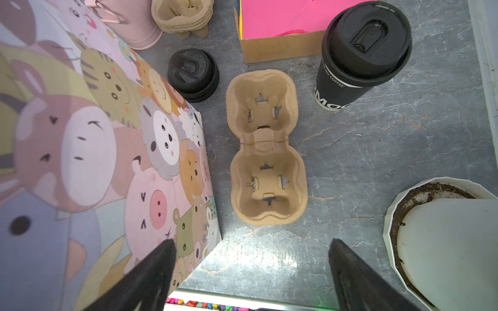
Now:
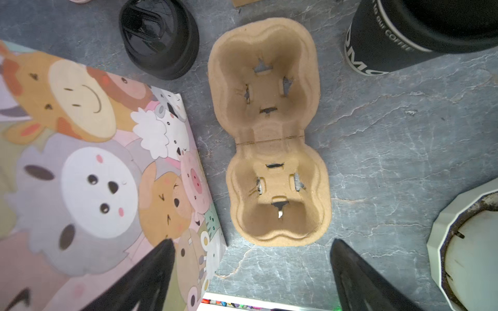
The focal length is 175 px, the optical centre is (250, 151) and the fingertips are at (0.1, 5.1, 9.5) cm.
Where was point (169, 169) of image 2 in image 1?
[194, 149]
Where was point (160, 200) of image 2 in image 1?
[188, 163]
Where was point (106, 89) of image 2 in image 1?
[167, 90]
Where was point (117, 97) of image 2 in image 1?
[171, 96]
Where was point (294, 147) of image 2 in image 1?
[281, 148]
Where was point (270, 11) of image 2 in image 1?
[268, 68]
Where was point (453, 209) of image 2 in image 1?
[395, 203]
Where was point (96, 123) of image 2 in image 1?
[164, 104]
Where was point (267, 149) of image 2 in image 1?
[263, 147]
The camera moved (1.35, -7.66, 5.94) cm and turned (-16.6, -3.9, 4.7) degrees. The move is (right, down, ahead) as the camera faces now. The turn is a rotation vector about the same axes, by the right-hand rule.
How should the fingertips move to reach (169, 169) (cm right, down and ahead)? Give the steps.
Same point in image 1: (194, 149)
Lens distortion: small
Corrected for the turn = (194, 149) rotated by (16.6, 3.9, -4.7) degrees = (203, 102)
Disparity in y = 102 − 169 = -67 px
Pixels from centre = 102 − 151 = -49 px
Depth = (focal length × move down − pixels from centre × move ahead) / disparity = (175 × (-7.66) − (-49) × 5.94) / (-67) = (-1340.5 − (-291.06)) / (-67) = -1049.44 / (-67) = 15.7 cm
Right of the camera = (x − centre x) × depth / focal length = (169 − 250) × 15.7 / 175 = -7.3 cm
Down from the camera = (y − centre y) × depth / focal length = (169 − 151) × 15.7 / 175 = 1.6 cm
From the fingertips = (right, down, depth) − fingertips = (-7.3, 1.6, 15.7) − (0.1, 5.1, 9.5) = (-7.4, -3.5, 6.2) cm
Between the fingers? no
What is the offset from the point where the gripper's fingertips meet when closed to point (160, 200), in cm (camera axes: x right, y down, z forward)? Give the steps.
Same point in image 1: (188, 163)
Lens distortion: small
Corrected for the turn = (188, 163) rotated by (16.6, 3.9, -4.7) degrees = (199, 117)
Disparity in y = 117 − 200 = -83 px
Pixels from centre = 117 − 151 = -34 px
Depth = (focal length × move down − pixels from centre × move ahead) / disparity = (175 × (-7.66) − (-34) × 5.94) / (-83) = (-1340.5 − (-201.96)) / (-83) = -1138.54 / (-83) = 13.7 cm
Right of the camera ≈ -7.1 cm
Down from the camera ≈ 3.6 cm
From the fingertips = (right, down, depth) − fingertips = (-7.1, 3.6, 13.7) − (0.1, 5.1, 9.5) = (-7.2, -1.5, 4.2) cm
Between the fingers? no
